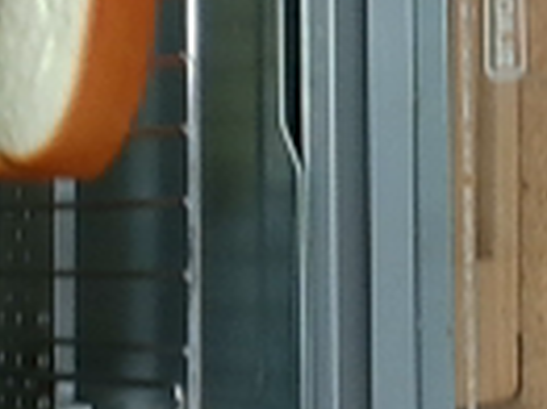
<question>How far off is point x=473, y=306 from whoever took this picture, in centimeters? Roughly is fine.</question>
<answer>38 cm.</answer>
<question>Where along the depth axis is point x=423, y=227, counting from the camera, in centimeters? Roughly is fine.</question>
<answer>34 cm.</answer>
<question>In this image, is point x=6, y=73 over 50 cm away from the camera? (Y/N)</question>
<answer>N.</answer>
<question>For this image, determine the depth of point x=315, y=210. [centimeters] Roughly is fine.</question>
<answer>35 cm.</answer>
